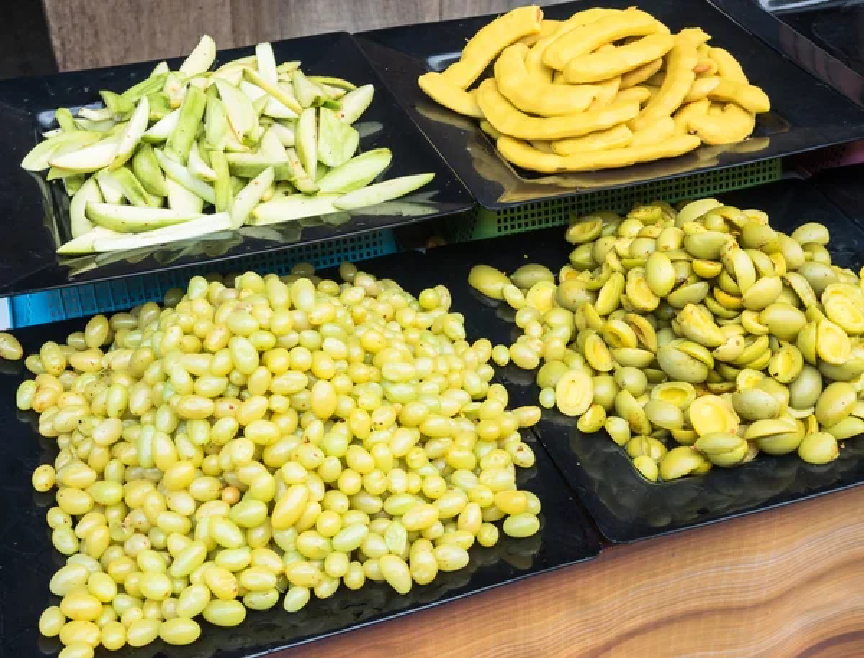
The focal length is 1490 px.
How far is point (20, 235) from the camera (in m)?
1.200
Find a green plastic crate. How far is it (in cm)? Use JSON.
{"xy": [606, 202], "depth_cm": 134.6}
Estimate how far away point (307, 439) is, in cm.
104.4
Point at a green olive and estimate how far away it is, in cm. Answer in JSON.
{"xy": [755, 405], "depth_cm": 111.4}
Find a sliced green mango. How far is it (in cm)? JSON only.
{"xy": [166, 233], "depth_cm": 119.4}
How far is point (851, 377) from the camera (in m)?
1.136
